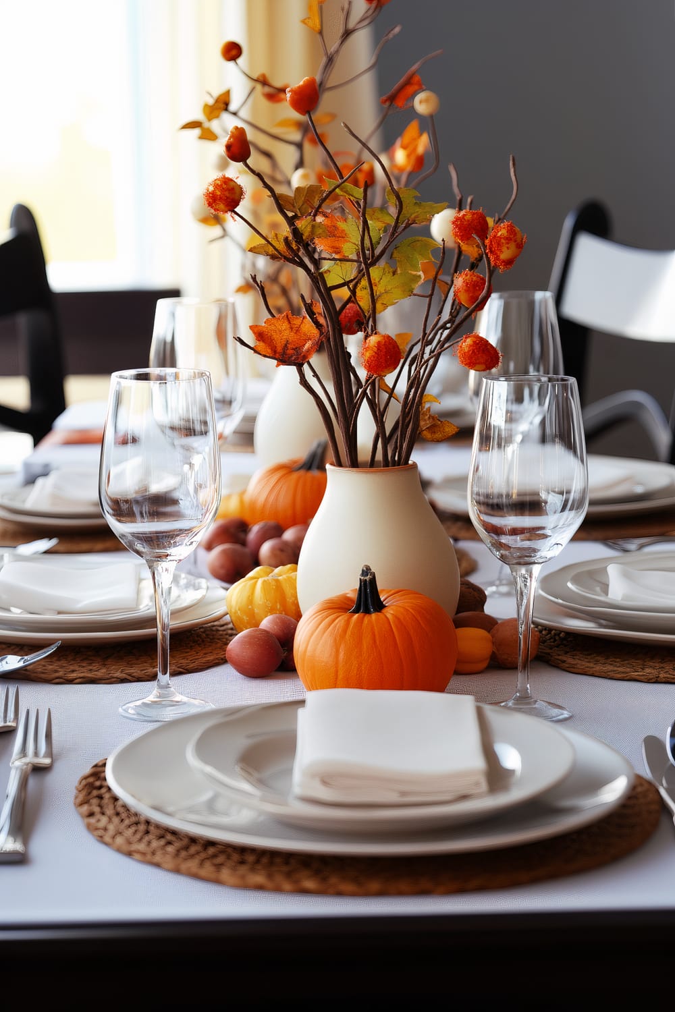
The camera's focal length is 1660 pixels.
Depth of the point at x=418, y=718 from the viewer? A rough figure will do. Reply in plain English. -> That's 92 cm.
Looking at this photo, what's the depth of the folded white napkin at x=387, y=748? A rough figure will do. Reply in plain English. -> 89 cm from the camera.
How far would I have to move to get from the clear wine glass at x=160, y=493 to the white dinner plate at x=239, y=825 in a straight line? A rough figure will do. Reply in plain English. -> ~29 cm
